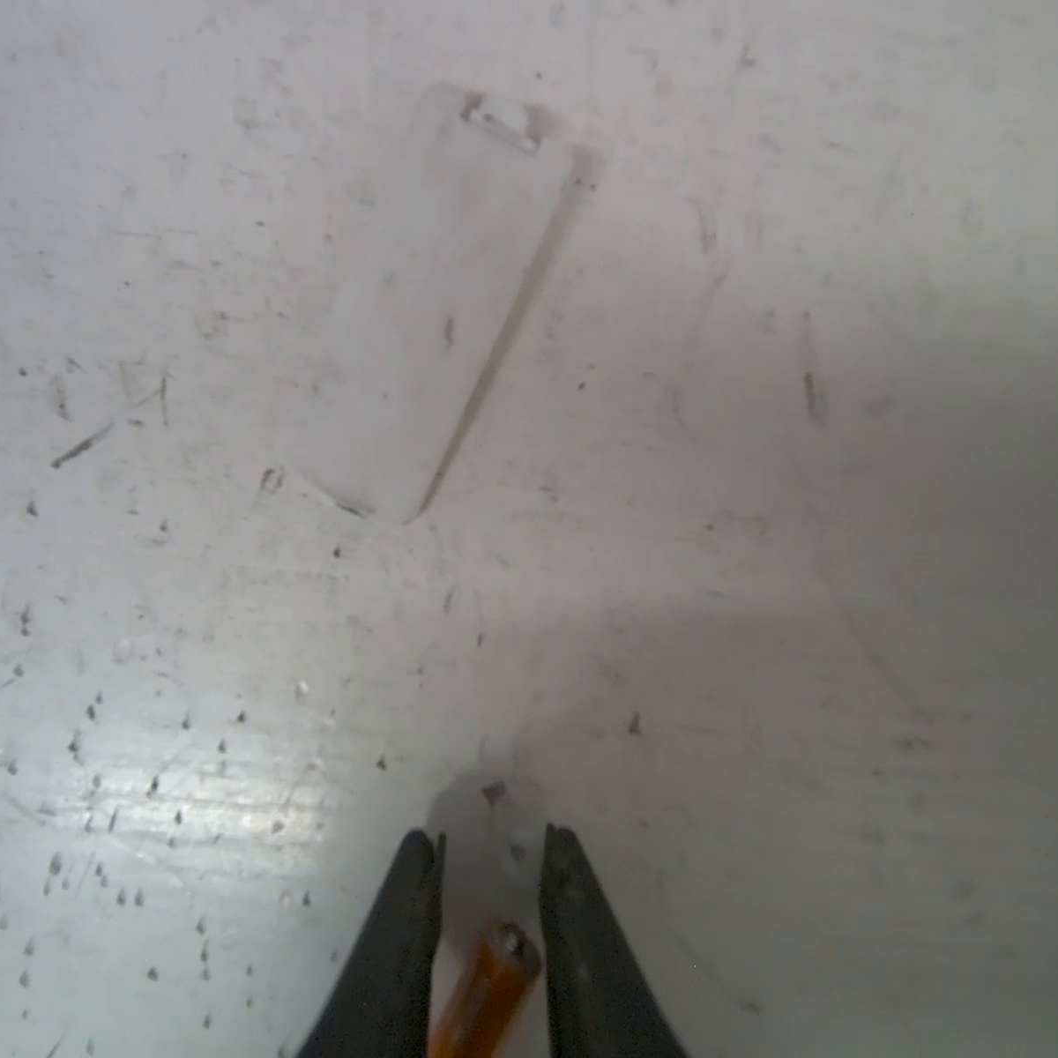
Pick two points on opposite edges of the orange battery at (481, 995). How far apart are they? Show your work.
Real size ≈ 1.0 cm
Opposite edges: (457, 983), (517, 1014)
Size in the image = √((517 - 457)² + (1014 - 983)²) = 68 px
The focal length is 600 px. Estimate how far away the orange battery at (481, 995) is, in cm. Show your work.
Distance = focal length · real size / size in the image = 600 · 1.0 / 68 = 8.8 cm
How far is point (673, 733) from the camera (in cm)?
9.8
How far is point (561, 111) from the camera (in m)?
0.098
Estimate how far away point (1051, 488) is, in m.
0.099
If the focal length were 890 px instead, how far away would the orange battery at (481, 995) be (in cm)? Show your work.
Distance = focal length · real size / size in the image = 890 · 1.0 / 68 = 13.1 cm
